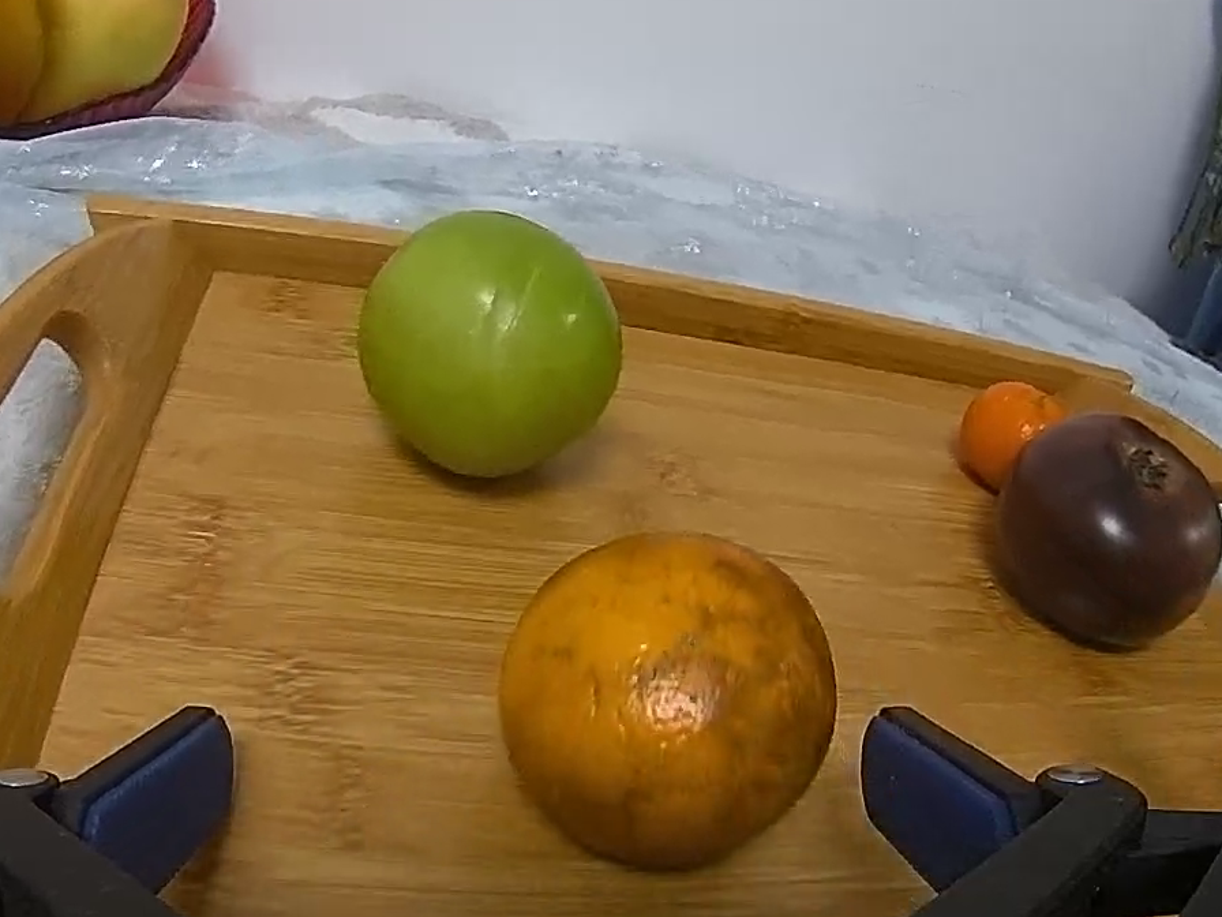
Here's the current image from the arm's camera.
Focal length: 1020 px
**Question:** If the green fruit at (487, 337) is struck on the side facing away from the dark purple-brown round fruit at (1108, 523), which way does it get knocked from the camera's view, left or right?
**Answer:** right

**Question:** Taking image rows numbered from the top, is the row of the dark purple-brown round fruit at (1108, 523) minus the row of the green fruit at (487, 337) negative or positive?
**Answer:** positive

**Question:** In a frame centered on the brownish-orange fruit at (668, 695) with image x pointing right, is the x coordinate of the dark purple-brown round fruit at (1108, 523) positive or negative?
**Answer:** positive

